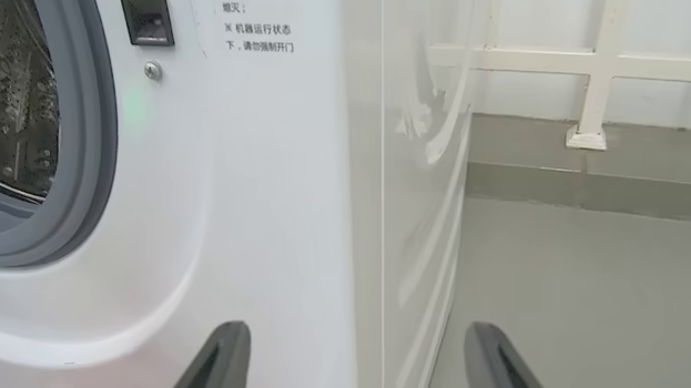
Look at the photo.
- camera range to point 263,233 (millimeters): 257
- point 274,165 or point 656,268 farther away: point 656,268
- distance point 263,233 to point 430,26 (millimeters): 166
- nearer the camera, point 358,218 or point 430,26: point 358,218
